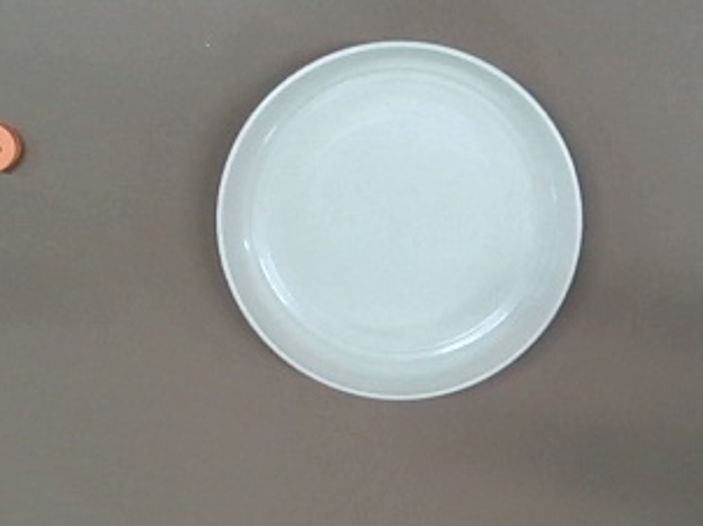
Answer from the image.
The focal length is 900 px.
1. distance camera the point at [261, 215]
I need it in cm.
The camera is 50.7 cm from the point at [261, 215].
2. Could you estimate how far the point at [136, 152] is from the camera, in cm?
51.6 cm, roughly.
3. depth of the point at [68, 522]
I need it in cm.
57.6 cm, roughly.
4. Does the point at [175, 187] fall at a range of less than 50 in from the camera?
Yes.
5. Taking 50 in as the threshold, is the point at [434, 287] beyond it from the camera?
No.
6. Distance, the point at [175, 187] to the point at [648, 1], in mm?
Roughly 278 mm in a straight line.
